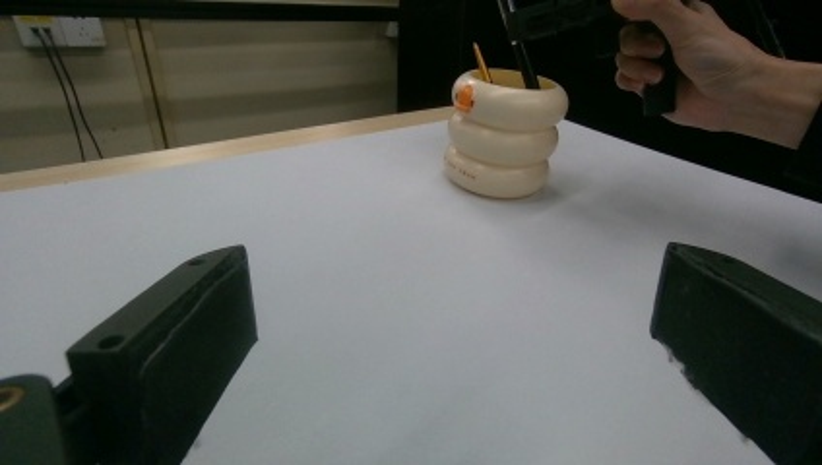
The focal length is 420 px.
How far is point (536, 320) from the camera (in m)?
0.254
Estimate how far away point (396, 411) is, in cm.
19.3
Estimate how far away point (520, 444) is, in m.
0.185
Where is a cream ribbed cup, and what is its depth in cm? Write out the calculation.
Location: (505, 136)
Edges: (452, 116), (555, 145)
Size in the image = sqrt((555 - 452)**2 + (145 - 116)**2) = 107 px
True size ~ 9.4 cm
Distance = focal length * true size / size in the image = 420 * 9.4 / 107 = 36.9 cm
